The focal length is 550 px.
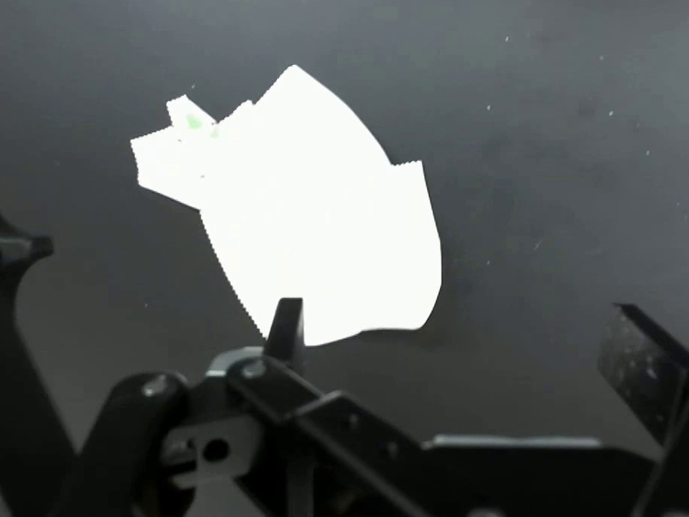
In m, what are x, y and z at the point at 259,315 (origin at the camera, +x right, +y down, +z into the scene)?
(-0.055, 0.037, 0.359)

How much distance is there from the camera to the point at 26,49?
37.2 cm

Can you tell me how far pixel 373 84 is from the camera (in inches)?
12.89

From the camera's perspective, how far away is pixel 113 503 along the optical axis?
0.080 metres

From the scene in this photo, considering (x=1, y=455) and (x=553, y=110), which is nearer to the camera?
(x=1, y=455)

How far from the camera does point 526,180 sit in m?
0.316

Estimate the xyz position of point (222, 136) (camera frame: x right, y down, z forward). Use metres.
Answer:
(-0.077, -0.077, 0.350)

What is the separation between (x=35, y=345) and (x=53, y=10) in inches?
8.98

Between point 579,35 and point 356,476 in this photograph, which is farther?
point 579,35

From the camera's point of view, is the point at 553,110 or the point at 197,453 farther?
the point at 553,110

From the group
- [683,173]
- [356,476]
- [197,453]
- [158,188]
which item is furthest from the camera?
[158,188]

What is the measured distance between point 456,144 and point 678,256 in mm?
137

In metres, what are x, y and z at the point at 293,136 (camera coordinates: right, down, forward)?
(-0.032, -0.075, 0.341)

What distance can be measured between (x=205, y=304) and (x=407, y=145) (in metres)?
0.167

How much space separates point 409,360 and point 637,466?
25.4 centimetres

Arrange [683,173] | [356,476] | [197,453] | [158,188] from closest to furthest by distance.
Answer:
1. [356,476]
2. [197,453]
3. [683,173]
4. [158,188]

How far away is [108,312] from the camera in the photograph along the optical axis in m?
0.382

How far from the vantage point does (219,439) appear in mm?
114

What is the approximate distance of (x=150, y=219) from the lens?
36.8 centimetres

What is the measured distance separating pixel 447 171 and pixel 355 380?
0.467ft

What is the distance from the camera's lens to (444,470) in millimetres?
78

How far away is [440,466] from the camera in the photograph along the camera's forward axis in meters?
0.079

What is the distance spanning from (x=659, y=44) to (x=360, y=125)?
167mm
